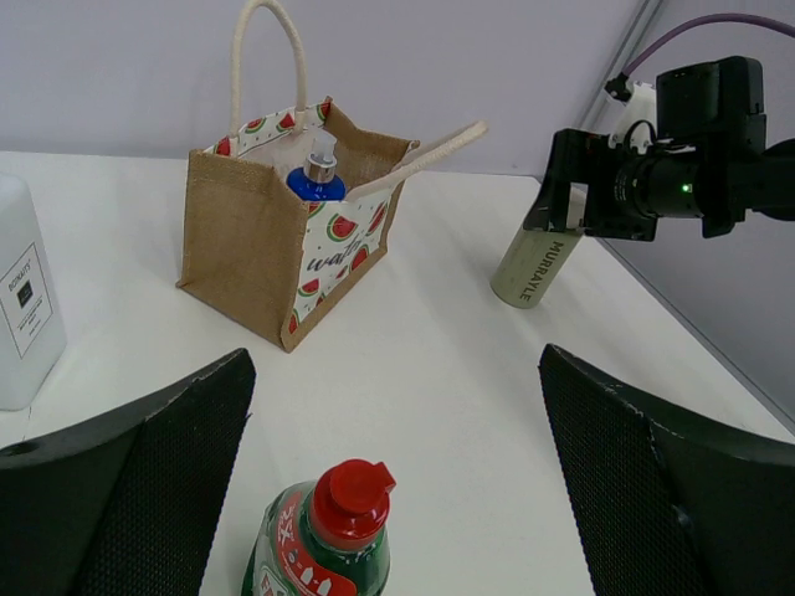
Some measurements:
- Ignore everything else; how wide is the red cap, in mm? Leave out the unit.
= 30
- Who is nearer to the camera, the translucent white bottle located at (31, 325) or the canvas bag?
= translucent white bottle
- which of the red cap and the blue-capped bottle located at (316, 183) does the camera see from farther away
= blue-capped bottle
